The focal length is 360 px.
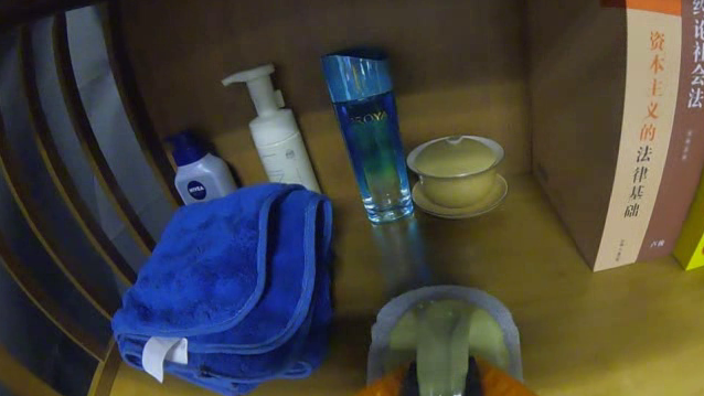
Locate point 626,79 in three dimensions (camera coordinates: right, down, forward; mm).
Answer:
(139, -78, 142)

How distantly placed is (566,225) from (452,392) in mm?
235

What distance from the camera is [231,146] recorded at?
0.408 meters

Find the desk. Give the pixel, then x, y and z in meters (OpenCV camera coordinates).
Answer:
(643, 343), at (0.183, 0.108, 0.158)

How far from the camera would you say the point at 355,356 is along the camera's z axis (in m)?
0.227

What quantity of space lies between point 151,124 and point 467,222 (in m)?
0.395

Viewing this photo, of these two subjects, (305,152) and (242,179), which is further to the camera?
(242,179)

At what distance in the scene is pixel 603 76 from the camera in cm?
16.6

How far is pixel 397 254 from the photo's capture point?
1.029 feet

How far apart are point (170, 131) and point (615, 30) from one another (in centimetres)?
44.9

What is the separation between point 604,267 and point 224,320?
0.278 metres

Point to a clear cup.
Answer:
(444, 339)

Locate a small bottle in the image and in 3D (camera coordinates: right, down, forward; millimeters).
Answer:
(200,170), at (-171, -37, 378)

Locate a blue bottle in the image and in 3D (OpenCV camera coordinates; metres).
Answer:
(371, 137), at (0.015, -0.062, 0.318)

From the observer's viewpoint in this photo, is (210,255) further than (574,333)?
Yes

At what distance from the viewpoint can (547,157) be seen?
0.301m

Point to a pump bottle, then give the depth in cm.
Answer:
(276, 132), 35.1 cm

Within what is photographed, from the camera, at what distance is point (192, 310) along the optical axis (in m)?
0.222

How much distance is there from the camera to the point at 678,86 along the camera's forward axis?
13.3cm

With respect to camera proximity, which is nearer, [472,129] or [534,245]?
[534,245]

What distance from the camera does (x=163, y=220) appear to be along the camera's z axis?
404 mm

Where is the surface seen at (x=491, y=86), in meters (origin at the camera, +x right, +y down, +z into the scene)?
(0.134, -0.132, 0.330)

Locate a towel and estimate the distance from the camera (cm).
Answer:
[231, 284], 22.4 cm
